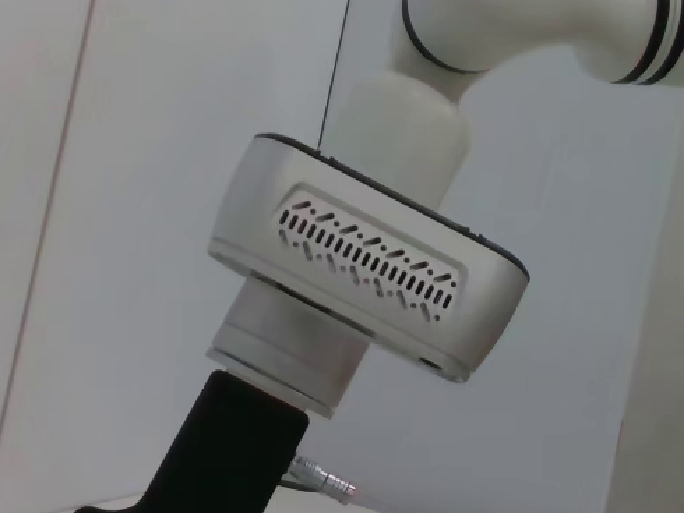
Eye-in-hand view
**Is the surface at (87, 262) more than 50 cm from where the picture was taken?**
yes

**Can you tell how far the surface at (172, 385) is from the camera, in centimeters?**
Somewhere near 81.8 cm.

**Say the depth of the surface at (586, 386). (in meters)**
It's roughly 0.877 m from the lens.

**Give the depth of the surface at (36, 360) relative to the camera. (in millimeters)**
649 mm or so.

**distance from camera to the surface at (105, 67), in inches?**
26.2 in or so.

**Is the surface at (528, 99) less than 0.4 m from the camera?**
no

